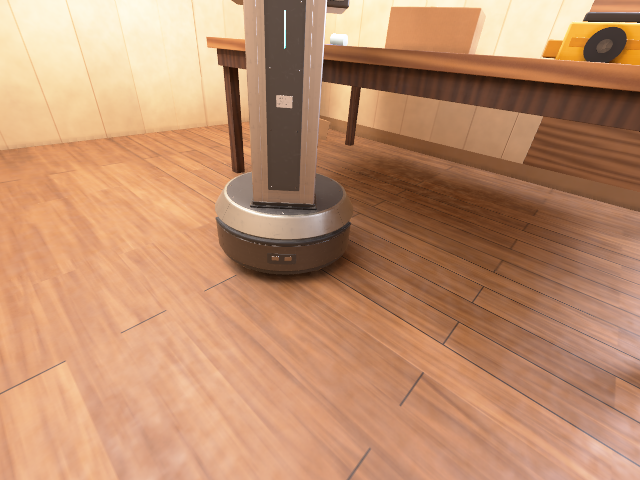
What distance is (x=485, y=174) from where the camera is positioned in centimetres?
235.5

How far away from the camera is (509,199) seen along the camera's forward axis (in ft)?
6.385

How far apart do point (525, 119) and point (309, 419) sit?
8.022ft

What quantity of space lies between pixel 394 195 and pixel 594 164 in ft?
4.519

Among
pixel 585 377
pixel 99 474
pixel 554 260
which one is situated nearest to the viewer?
pixel 99 474

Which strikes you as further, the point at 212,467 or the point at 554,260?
the point at 554,260

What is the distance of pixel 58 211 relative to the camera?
1.416 meters

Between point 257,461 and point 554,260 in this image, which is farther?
point 554,260

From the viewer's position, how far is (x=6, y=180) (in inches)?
65.29

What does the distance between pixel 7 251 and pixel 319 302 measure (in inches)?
47.40

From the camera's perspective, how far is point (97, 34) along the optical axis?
216.8 centimetres

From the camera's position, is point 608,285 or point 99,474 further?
point 608,285

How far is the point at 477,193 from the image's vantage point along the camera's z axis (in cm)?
199.6

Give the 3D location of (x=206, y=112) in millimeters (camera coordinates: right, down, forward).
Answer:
(-1130, -1269, 2982)

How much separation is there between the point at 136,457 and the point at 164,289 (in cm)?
52.2

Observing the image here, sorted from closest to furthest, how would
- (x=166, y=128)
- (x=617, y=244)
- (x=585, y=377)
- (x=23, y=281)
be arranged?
(x=585, y=377) → (x=23, y=281) → (x=617, y=244) → (x=166, y=128)

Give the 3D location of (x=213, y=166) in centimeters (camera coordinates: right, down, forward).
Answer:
(-73.8, -50.9, 207.6)

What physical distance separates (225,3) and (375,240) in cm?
274.6

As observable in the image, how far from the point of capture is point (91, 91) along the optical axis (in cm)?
227.1

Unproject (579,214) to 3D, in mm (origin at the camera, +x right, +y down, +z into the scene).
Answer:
(1577, -155, 1820)

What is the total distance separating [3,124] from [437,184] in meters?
2.965

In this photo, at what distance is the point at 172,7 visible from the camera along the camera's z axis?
2431 mm

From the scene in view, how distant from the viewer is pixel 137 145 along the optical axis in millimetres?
2353
